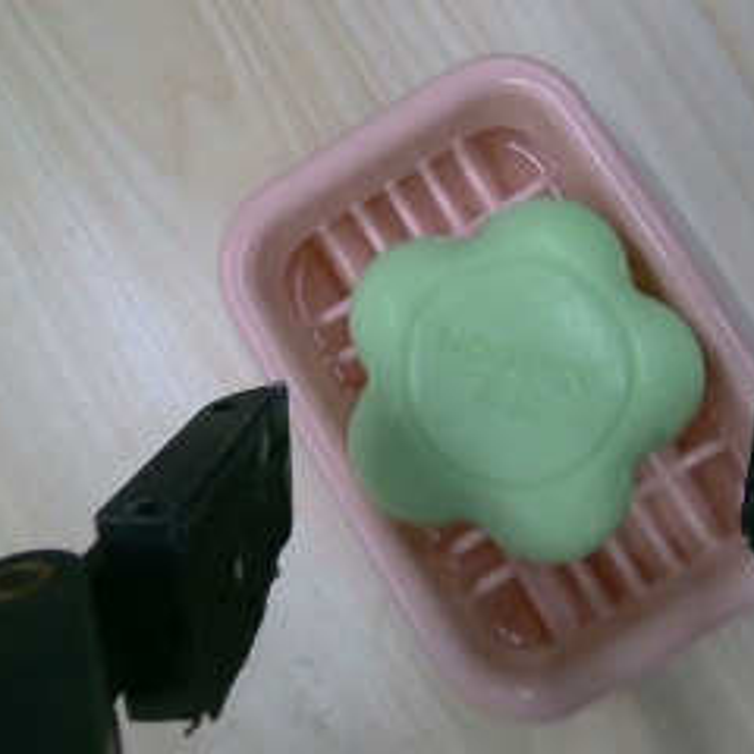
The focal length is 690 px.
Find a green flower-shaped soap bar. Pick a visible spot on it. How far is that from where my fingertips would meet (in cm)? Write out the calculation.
Where the fingertips would meet: pixel (505, 416), depth ≈ 11.2 cm
Green flower-shaped soap bar: pixel (532, 366), depth ≈ 11.6 cm
Forward = object depth − fingertip depth = 11.6 − 11.2 = 0.4 cm
Right of the fingertips ≈ 0.5 cm
Down from the fingertips ≈ -0.8 cm
Distance = √(forward² + right² + down²) = √(0.4² + 0.5² + (-0.8)²) = 1.0 cm
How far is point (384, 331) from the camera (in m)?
0.12
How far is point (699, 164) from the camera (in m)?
0.17
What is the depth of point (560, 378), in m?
0.12
